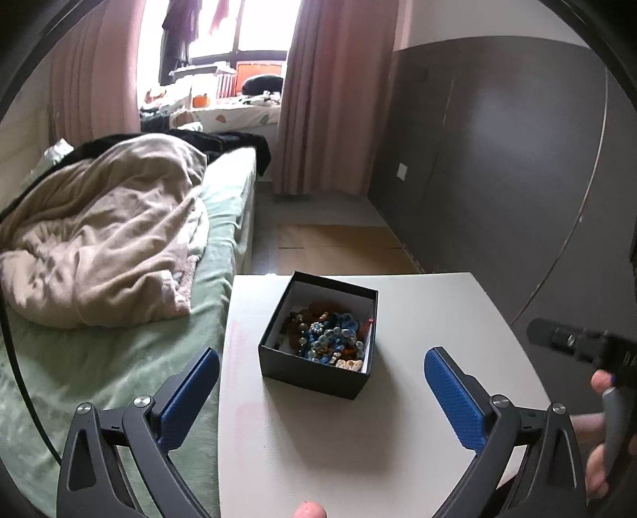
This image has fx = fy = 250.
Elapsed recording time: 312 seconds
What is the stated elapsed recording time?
312 seconds

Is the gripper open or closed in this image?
The gripper is open.

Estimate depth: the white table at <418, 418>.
about 22.0 centimetres

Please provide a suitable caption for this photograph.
A gripper is positioned before an open box of beaded items in a room with a bed.

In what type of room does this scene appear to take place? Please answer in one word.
Bedroom

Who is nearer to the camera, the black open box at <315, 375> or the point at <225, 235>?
the black open box at <315, 375>

